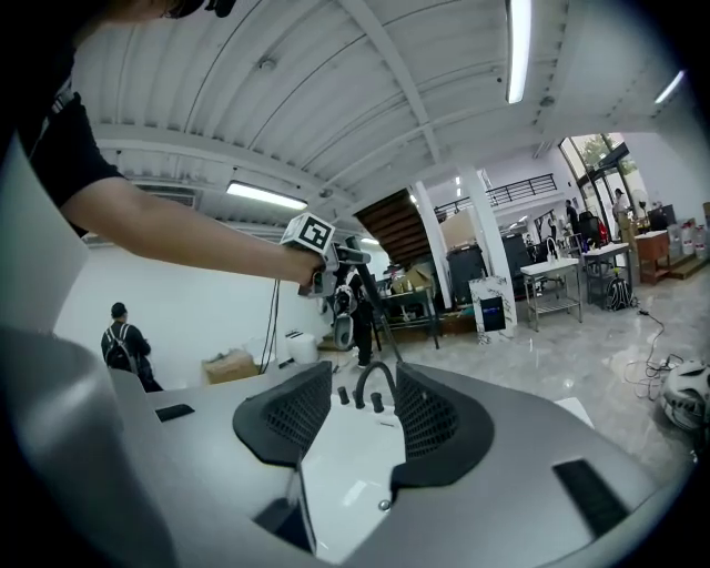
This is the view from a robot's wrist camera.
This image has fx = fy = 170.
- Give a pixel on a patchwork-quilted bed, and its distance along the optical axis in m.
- This photo doesn't show any patchwork-quilted bed.
- the point at column 477, row 343 vs the point at column 345, row 256, which is further away
- Comparing the point at column 477, row 343 with the point at column 345, row 256, the object at greater depth is the point at column 477, row 343.
